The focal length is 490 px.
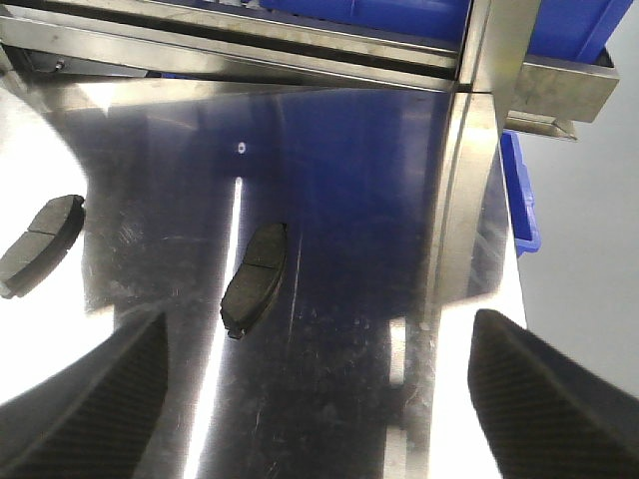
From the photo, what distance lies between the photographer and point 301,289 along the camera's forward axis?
415mm

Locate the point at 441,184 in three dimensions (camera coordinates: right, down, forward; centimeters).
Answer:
(12.0, -3.9, 49.2)

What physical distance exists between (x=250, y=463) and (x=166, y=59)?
1.584 feet

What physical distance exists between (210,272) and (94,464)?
34.9cm

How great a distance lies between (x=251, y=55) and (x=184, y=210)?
0.24 m

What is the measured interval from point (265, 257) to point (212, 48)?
314mm

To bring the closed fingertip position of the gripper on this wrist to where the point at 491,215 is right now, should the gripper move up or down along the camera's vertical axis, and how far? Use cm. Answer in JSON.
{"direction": "up", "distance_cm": 3.8}

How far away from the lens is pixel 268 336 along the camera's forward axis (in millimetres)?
387

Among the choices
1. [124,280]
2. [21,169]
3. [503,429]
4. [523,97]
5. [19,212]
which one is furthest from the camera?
[523,97]

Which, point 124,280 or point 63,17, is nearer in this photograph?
point 124,280

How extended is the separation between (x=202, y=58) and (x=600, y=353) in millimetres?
1082

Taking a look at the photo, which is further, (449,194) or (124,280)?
(449,194)

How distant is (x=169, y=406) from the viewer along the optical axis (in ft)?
1.16

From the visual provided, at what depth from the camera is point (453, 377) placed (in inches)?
14.26

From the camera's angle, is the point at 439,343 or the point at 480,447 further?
the point at 439,343

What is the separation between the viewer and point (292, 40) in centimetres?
61.8

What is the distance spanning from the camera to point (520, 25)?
0.52 metres

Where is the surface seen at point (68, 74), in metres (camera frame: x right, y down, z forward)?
(-0.322, -0.190, 0.634)

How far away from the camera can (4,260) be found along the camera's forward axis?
1.398 ft

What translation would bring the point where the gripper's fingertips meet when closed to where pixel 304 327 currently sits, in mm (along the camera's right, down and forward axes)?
(-14, 53, 271)

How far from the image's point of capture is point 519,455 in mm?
97

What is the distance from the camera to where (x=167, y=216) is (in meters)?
0.47

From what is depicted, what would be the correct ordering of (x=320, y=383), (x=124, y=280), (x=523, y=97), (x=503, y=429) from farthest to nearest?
(x=523, y=97) > (x=124, y=280) > (x=320, y=383) > (x=503, y=429)

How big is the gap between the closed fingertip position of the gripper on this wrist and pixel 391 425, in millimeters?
251

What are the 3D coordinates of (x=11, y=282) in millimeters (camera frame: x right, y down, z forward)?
(-259, 50, 416)

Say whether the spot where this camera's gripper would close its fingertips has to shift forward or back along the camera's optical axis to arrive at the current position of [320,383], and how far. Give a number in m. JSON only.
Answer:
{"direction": "forward", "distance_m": 0.241}

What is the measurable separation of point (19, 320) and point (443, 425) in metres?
0.34
